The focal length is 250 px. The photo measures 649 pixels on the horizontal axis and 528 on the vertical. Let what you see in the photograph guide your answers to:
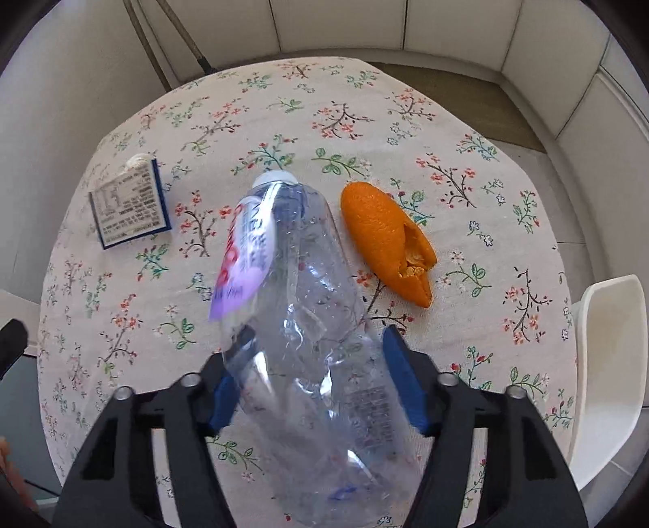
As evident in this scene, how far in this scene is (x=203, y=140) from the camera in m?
0.196

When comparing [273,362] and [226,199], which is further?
[226,199]

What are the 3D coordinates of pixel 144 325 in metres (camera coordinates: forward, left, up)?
(0.154, 0.135, -0.043)

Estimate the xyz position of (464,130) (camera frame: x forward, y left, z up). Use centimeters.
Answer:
(19.7, -14.9, 14.3)

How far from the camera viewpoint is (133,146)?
8.54 inches

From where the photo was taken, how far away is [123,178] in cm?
14.3

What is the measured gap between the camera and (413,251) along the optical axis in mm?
136

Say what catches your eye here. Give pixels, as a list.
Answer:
- bench (466,122)
- crumpled plastic bottle (300,292)

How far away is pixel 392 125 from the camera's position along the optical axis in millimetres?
192

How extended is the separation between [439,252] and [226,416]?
15.0 centimetres

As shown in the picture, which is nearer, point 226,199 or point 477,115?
point 226,199

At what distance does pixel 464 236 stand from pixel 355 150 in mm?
105

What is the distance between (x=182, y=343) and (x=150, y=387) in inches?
1.94

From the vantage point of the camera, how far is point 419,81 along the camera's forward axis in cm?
59.4

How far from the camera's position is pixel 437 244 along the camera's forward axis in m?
0.153

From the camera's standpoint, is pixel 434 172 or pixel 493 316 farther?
pixel 434 172

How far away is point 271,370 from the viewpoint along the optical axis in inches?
3.39

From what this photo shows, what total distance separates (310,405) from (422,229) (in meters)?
0.129
